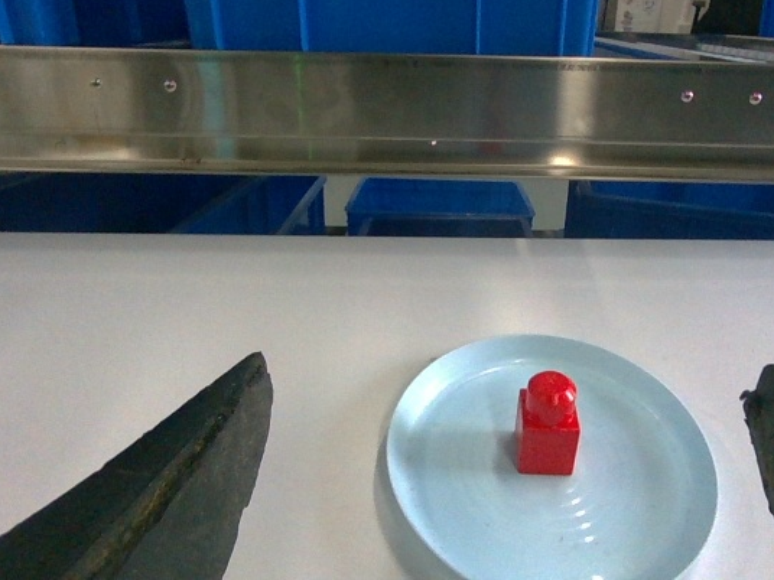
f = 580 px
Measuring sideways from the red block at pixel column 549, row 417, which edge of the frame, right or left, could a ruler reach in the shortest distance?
right

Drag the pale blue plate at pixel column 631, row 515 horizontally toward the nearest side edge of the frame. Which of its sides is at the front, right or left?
right

